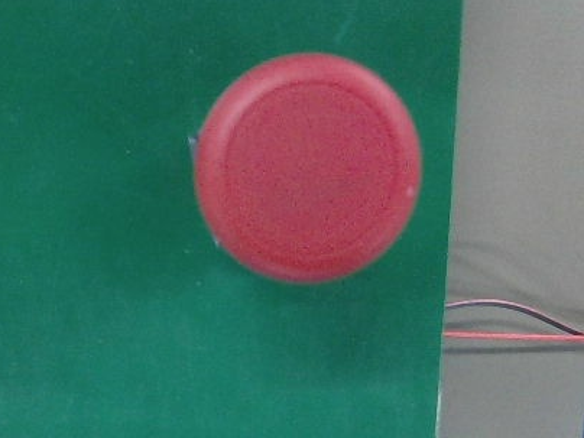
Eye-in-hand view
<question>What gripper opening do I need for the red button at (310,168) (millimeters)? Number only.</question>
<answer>56</answer>
